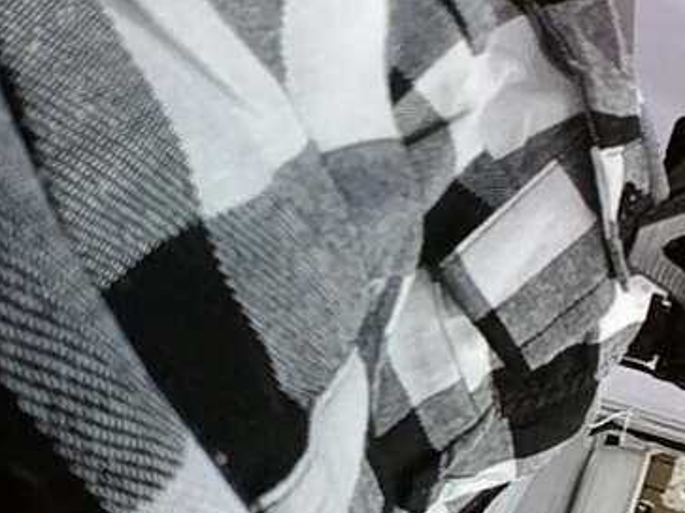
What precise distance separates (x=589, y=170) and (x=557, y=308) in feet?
0.13

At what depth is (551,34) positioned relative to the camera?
15.7 cm

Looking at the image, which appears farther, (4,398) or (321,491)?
(321,491)

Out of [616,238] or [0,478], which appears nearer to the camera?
[0,478]

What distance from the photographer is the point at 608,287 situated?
174mm

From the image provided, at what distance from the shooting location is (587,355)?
177 millimetres

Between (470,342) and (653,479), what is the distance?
4.205 feet

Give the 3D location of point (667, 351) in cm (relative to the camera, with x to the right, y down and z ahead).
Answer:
(27.7, 7.4, 49.0)

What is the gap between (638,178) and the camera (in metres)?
0.17

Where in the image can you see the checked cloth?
[193,255]

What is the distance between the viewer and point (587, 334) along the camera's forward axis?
174mm

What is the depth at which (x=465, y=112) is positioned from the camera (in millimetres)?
156

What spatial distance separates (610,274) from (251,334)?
0.13 meters

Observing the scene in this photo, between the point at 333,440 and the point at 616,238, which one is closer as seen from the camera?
the point at 333,440

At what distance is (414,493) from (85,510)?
4.57 inches

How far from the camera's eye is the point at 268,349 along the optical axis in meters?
0.08

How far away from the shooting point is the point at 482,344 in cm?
16.3

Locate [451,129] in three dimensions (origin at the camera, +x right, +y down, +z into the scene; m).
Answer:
(0.027, -0.032, 0.154)
